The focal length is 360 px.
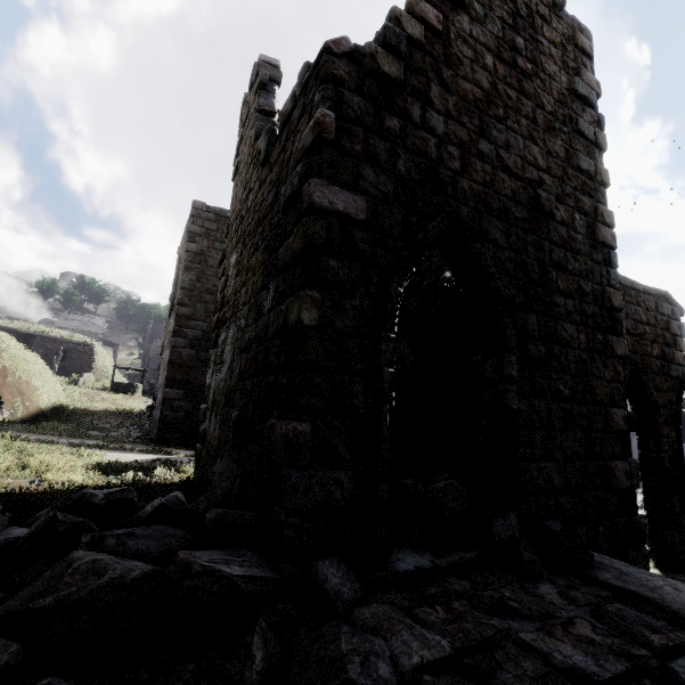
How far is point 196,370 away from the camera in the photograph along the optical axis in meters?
15.1

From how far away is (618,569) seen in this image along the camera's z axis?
4.02 m

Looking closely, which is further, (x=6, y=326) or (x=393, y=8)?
(x=6, y=326)

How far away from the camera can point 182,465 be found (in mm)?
9268

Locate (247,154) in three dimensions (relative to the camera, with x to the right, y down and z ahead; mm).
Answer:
(-2147, -4259, 8150)

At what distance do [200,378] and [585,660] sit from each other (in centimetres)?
1473

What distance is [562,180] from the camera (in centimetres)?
622

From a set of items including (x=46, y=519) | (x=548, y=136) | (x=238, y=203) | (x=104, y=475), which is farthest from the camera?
(x=238, y=203)

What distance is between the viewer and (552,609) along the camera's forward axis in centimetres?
318

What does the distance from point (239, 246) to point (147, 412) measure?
63.0 feet

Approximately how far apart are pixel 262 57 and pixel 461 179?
263 inches

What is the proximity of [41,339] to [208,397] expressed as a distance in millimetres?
26321

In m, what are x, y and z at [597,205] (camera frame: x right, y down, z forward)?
(4.66, -2.50, 6.60)

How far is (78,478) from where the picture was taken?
6.47 meters

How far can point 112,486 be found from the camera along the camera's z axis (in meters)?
6.45

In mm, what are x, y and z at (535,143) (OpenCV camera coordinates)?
(3192, -3315, 5974)

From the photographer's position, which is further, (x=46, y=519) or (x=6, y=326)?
(x=6, y=326)

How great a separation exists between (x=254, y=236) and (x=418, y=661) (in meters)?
5.77

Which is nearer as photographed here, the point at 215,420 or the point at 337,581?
the point at 337,581

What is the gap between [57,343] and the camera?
26773 mm

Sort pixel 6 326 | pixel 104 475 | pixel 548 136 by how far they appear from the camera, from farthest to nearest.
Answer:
pixel 6 326 > pixel 104 475 > pixel 548 136

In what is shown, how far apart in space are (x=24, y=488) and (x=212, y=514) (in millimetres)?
4258

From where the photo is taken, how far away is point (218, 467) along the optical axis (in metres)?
6.02
